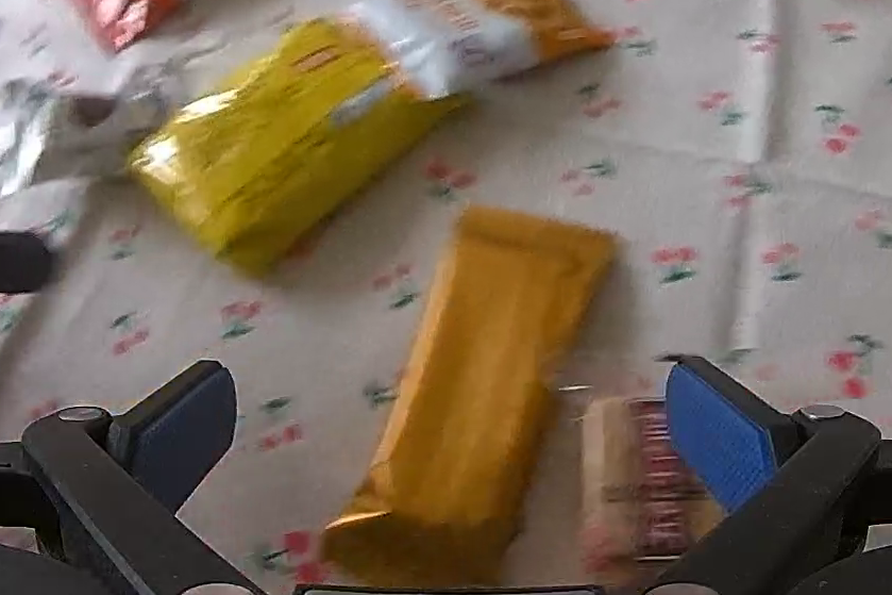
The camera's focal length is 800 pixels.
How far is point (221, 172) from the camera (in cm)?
20.9
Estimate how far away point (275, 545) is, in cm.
16.7
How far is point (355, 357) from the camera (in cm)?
19.5
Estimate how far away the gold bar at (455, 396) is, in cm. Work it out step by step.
Actual size ≈ 3.5 cm
Edges: (402, 374), (544, 434)
Apparent size = √((544 - 402)² + (434 - 374)²) = 154 px
Depth = focal length · actual size / apparent size = 800 · 3.5 / 154 = 18.2 cm
